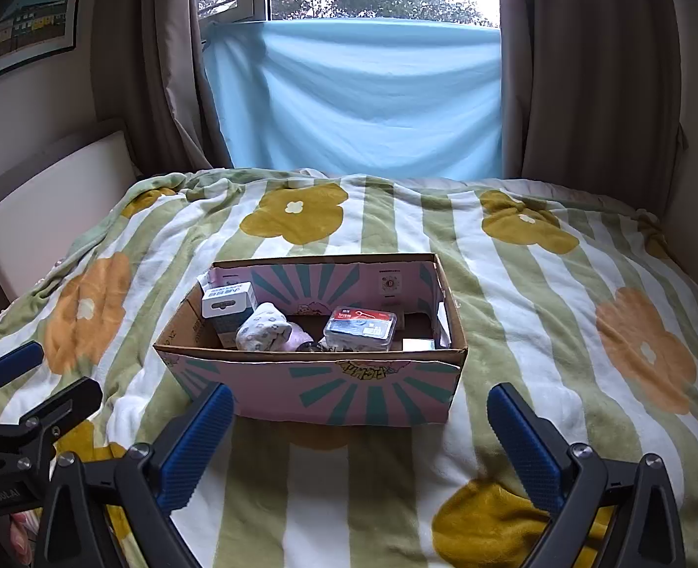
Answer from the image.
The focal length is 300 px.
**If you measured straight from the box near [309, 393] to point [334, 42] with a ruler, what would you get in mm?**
1039

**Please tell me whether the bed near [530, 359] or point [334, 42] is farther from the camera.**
point [334, 42]

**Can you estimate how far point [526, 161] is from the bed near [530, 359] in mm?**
777

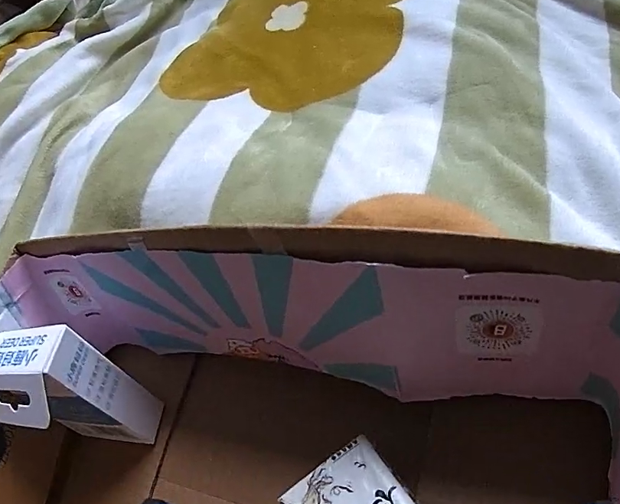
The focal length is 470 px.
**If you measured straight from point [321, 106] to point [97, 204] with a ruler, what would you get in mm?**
170

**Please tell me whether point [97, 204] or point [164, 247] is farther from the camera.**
point [97, 204]

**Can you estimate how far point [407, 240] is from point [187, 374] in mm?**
151

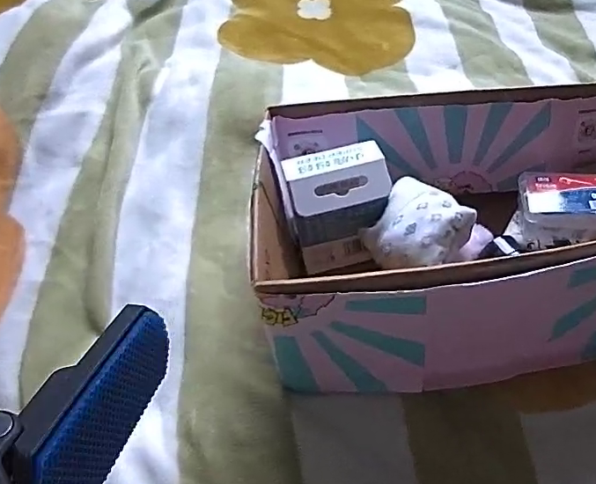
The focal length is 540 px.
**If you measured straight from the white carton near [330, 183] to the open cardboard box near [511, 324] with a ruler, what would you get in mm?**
143

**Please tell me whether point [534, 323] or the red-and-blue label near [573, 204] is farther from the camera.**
red-and-blue label near [573, 204]

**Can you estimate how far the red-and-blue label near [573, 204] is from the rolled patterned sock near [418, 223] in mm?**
113

